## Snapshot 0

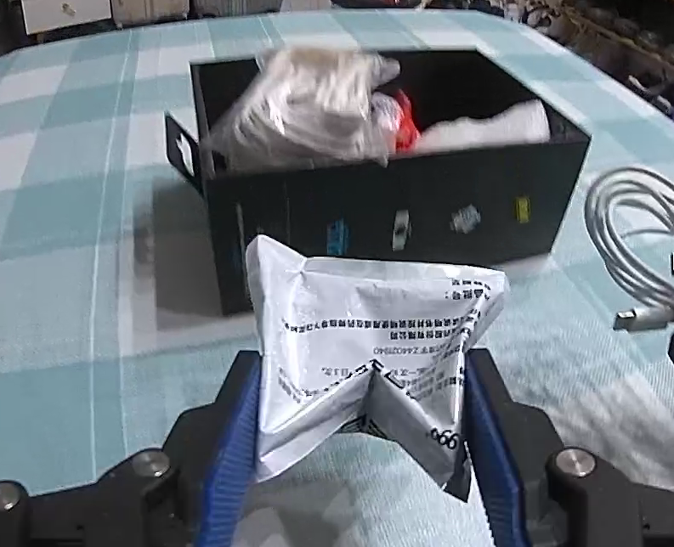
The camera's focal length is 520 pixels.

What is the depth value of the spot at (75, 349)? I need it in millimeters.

210

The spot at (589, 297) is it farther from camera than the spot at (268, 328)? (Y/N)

Y.

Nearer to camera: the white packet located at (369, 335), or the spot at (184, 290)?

white packet located at (369, 335)

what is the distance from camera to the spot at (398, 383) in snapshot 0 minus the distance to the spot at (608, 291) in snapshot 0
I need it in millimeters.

-131

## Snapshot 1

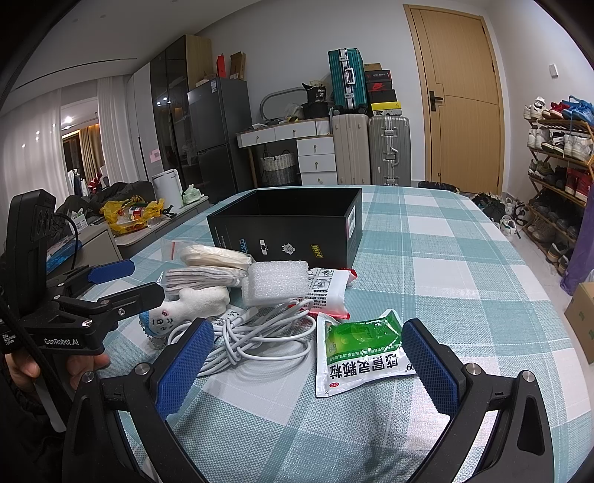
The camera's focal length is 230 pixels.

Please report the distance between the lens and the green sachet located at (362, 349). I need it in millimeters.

150

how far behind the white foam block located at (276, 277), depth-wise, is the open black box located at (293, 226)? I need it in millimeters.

89

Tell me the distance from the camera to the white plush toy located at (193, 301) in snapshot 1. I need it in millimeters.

181

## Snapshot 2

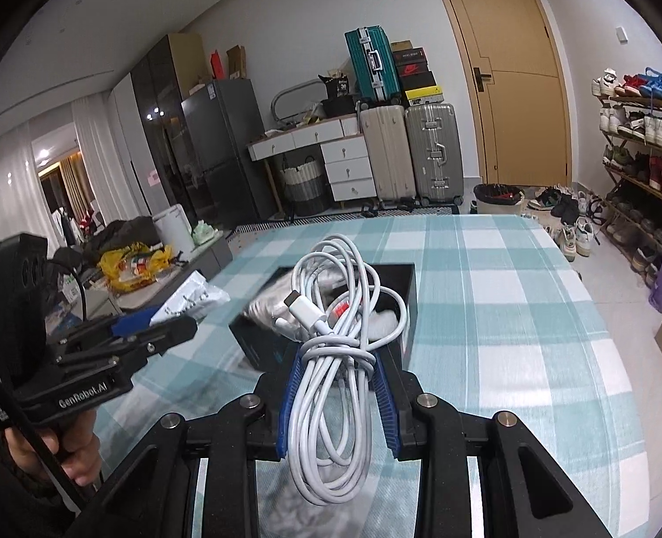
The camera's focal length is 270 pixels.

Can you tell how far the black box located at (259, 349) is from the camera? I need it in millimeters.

269

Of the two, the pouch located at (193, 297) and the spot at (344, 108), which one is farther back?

spot at (344, 108)

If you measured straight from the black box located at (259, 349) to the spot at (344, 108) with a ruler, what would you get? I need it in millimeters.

1940

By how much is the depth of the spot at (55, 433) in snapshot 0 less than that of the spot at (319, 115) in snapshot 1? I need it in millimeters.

1573

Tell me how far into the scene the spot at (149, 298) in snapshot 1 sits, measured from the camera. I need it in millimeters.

135

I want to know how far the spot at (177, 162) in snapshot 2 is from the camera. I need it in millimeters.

2430

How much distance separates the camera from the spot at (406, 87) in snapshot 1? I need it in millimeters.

1629

